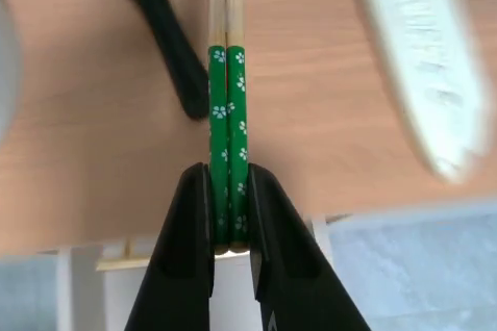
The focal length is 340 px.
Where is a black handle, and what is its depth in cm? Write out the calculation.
Position in the image: (188, 73)
Opposite edges: (164, 59), (191, 47)
Size in the image = √((191 − 164)² + (59 − 47)²) = 30 px
Actual size ≈ 1.7 cm
Distance from the camera = focal length × actual size ÷ size in the image = 340 × 1.7 ÷ 30 = 19.3 cm
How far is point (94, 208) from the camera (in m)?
0.173
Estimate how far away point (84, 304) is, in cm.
49.6
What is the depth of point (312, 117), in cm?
17.7
